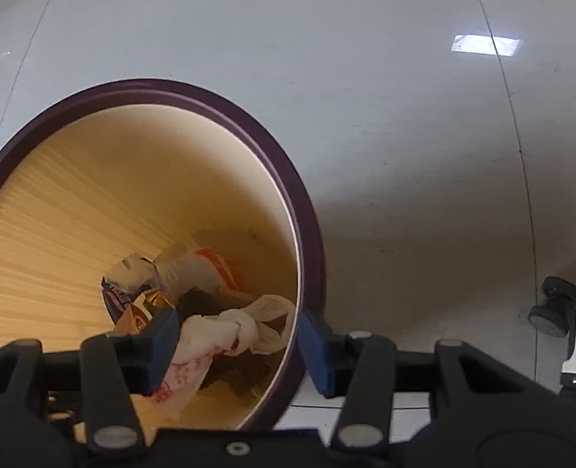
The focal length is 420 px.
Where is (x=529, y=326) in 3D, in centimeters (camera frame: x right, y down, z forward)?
(27.6, 10.6, 41.0)

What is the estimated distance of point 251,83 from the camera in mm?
523

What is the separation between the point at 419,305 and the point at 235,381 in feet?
0.685

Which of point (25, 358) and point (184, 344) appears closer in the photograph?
point (25, 358)

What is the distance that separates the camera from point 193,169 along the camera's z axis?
0.323m

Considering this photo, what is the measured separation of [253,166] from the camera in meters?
0.243

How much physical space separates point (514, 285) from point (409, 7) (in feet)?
1.336

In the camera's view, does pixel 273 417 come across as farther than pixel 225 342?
No

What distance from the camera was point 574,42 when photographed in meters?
0.489

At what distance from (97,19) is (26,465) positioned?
2.437 ft

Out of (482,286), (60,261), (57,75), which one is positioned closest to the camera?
(60,261)

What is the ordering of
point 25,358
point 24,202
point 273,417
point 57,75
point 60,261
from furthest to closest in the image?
point 57,75, point 60,261, point 24,202, point 273,417, point 25,358

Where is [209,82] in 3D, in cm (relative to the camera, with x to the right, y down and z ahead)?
(-10.3, -20.4, 53.1)

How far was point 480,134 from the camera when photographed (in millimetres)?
470

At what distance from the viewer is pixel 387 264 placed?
44.7cm

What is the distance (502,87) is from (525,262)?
232 mm

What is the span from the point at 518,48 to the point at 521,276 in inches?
12.85

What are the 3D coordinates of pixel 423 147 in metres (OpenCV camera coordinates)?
(0.164, -0.101, 0.475)

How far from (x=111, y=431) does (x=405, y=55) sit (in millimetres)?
559

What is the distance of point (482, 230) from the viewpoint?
1.454ft

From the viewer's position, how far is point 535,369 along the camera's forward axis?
1.304 feet

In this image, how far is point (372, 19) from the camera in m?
0.530
